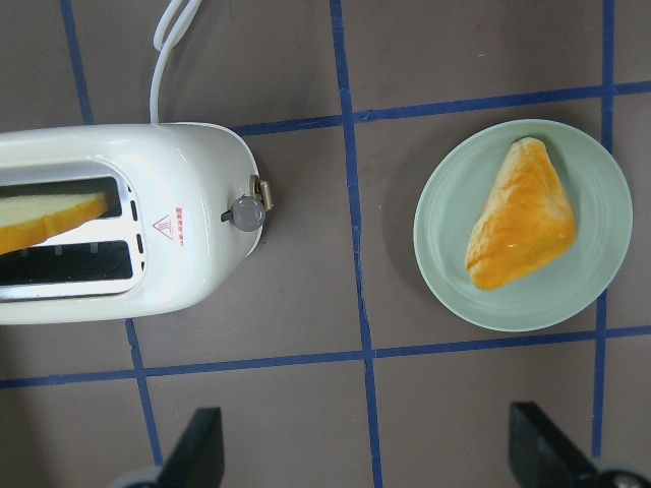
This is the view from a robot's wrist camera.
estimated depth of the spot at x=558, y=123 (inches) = 16.1
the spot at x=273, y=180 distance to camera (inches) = 17.9
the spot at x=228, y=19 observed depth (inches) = 16.6
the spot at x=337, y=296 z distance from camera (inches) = 18.9
